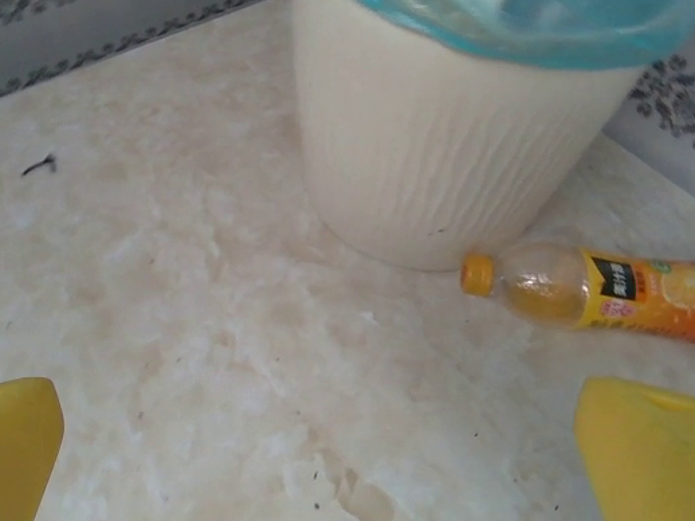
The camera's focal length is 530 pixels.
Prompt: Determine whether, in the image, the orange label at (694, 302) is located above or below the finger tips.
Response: above

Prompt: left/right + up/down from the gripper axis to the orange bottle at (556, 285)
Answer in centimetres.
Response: right: 17.5 centimetres and down: 14.7 centimetres

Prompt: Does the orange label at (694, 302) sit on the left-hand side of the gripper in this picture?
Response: no

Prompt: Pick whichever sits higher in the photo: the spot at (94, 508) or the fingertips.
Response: the fingertips

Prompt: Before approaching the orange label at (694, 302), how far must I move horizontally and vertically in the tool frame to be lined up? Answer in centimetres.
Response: right: 26.9 centimetres and down: 15.2 centimetres

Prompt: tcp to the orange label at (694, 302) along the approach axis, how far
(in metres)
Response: 0.234 metres

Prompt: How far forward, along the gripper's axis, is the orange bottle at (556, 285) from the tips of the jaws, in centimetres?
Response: 25.0 centimetres

